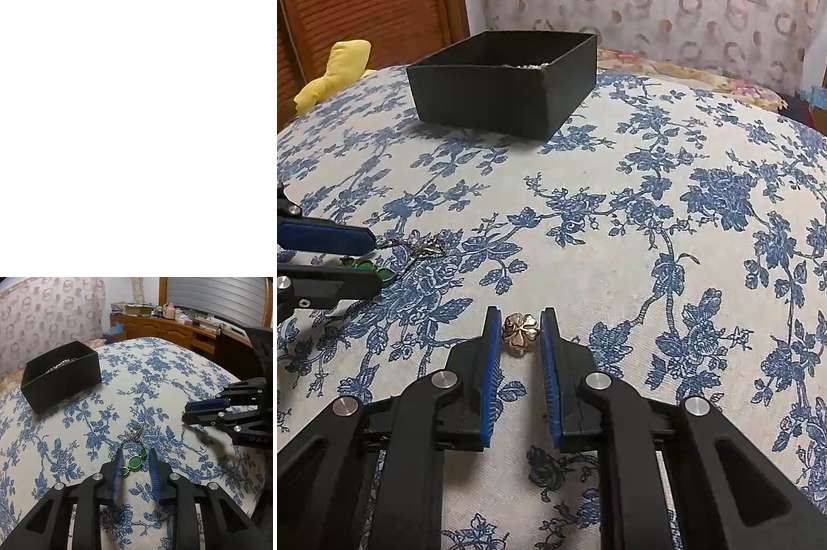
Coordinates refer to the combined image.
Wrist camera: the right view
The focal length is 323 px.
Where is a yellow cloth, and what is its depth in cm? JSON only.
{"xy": [333, 75], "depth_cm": 57.6}
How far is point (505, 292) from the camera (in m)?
0.146
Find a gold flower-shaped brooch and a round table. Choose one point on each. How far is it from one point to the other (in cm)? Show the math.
Gold flower-shaped brooch: pixel (521, 328), depth ~ 12.7 cm
Round table: pixel (731, 252), depth ~ 14.6 cm
Gap in the image plane ~ 11.6 cm
Depth gap = 14.6 - 12.7 = 1.9 cm
Straight-line distance = sqrt(gap in the image plane**2 + depth gap**2) = sqrt(11.6**2 + 1.9**2) = 11.8 cm
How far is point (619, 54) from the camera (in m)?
1.216
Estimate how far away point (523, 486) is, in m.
0.089
